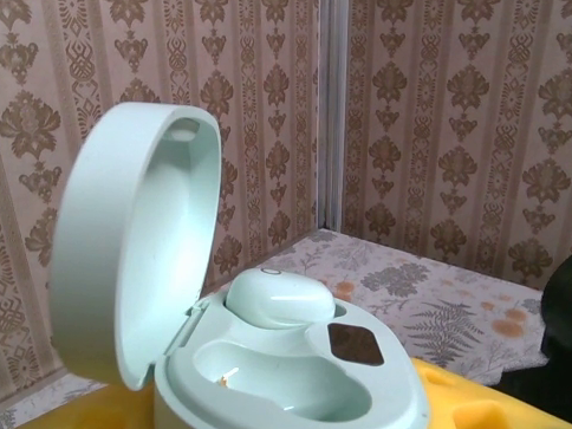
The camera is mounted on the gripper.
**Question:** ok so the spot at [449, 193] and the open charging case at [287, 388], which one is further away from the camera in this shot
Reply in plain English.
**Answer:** The spot at [449, 193] is the farther one.

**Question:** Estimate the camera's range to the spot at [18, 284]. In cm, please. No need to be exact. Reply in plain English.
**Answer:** It's about 53 centimeters away.

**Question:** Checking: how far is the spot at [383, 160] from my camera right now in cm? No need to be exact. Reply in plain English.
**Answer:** 90 centimeters.

